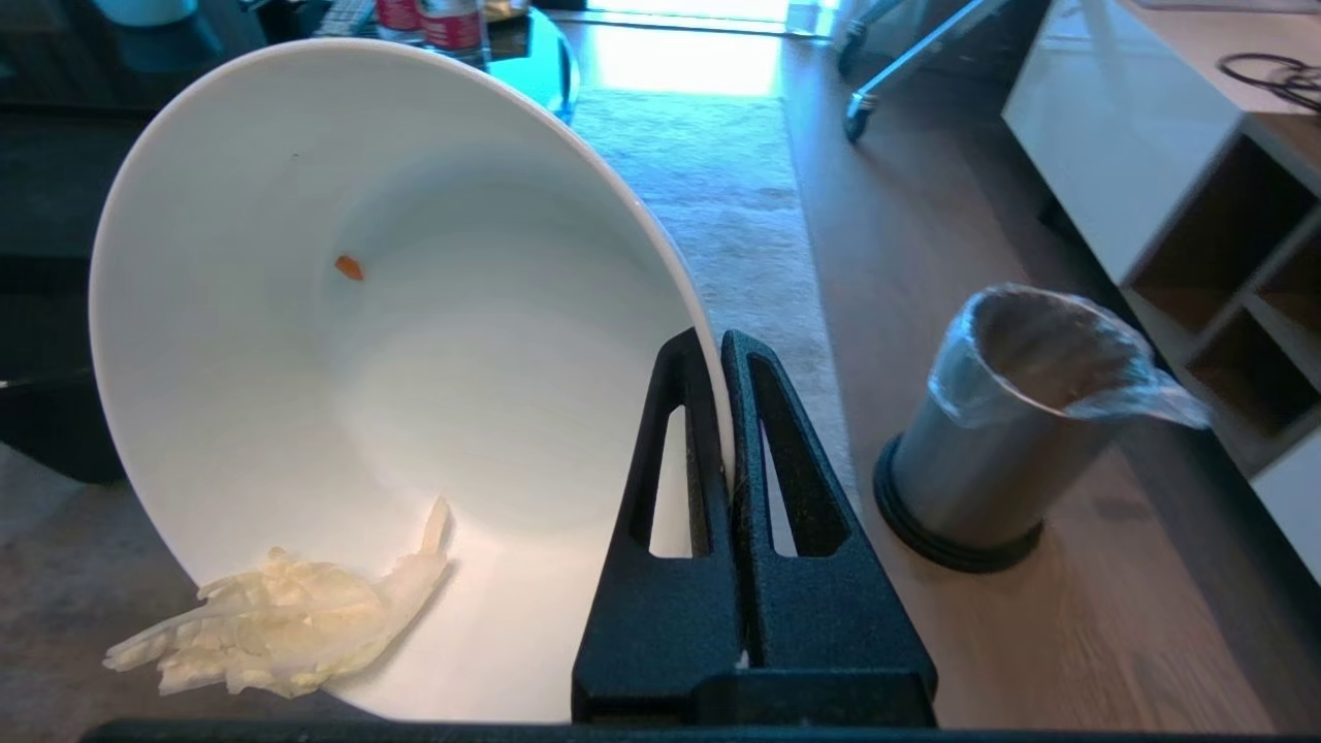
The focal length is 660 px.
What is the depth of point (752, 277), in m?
1.232
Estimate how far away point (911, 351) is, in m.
1.138
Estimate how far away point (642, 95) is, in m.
1.699
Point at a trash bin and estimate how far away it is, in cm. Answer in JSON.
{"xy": [1017, 423], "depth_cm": 67.2}
